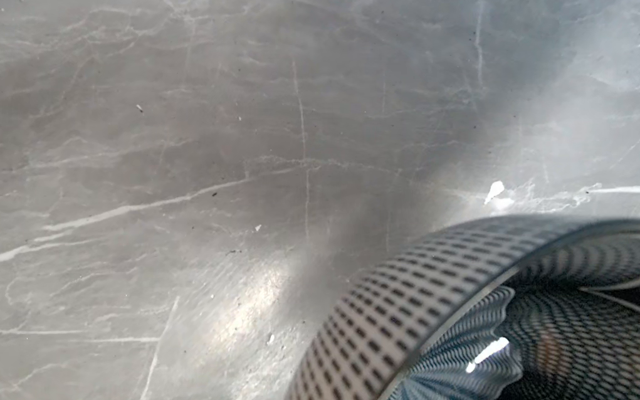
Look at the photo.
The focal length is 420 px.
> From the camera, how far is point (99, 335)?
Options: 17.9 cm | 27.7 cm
17.9 cm
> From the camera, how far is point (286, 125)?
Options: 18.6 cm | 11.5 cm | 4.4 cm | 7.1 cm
18.6 cm
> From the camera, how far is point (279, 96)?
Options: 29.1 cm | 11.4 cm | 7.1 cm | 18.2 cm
18.2 cm
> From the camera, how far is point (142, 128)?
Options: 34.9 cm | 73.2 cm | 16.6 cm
16.6 cm
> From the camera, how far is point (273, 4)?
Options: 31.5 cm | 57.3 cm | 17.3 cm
17.3 cm
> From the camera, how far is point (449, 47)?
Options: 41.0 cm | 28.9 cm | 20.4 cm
20.4 cm
